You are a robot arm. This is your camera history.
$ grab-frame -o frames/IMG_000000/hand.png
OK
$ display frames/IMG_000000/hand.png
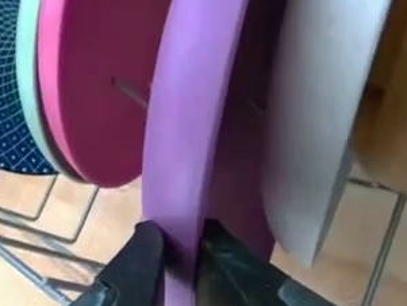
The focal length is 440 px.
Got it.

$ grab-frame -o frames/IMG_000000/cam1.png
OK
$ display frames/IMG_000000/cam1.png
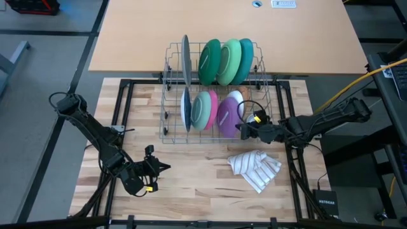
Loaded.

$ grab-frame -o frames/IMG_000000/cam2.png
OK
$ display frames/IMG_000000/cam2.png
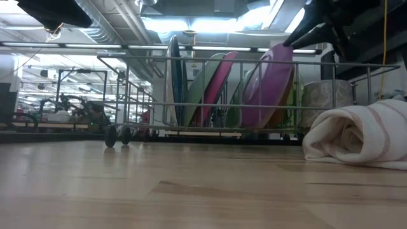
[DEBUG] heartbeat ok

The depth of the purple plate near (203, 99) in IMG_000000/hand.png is 8.7 cm.
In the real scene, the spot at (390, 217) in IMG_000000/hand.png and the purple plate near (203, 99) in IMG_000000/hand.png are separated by 22.4 cm, point to point.
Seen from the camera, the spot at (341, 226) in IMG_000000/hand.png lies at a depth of 29.0 cm.
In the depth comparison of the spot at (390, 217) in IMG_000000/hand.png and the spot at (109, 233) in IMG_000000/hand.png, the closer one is the spot at (390, 217) in IMG_000000/hand.png.
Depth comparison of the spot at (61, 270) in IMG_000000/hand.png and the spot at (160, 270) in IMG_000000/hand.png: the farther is the spot at (61, 270) in IMG_000000/hand.png.
